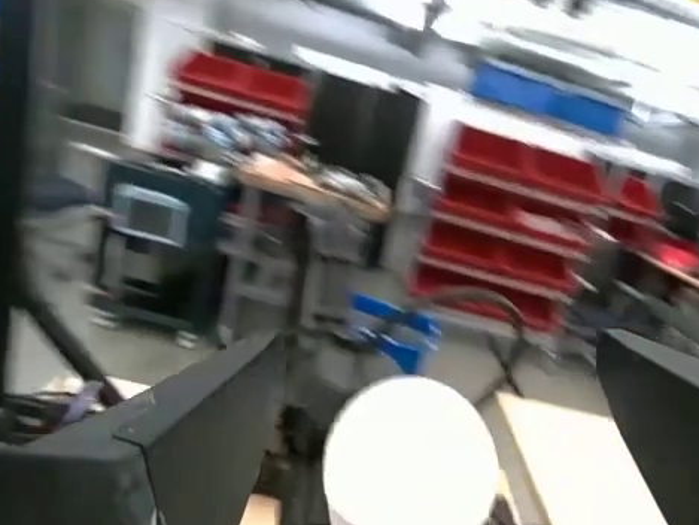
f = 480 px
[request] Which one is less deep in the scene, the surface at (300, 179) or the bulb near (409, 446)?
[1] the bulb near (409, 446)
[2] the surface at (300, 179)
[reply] 1
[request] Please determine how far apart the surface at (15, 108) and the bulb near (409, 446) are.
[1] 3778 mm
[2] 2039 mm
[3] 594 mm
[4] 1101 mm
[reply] 3
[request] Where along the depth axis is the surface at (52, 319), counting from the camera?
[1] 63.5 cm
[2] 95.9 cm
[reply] 1
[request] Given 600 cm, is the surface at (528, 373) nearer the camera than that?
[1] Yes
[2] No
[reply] 1
